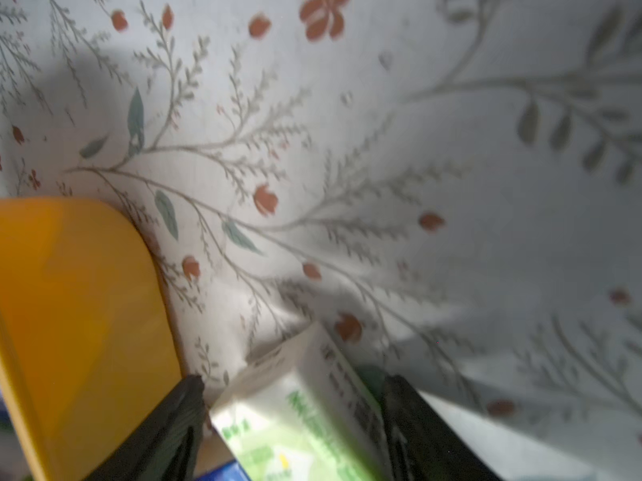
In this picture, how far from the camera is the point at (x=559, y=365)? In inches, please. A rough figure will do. 3 inches
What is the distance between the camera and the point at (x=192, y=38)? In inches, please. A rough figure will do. 4 inches
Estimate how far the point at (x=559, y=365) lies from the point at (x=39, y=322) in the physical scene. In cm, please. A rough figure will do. 16 centimetres
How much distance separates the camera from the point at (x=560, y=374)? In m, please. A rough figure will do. 0.09 metres
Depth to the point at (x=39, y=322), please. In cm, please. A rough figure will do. 8 centimetres
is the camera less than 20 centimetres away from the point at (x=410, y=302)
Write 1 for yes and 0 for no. 1
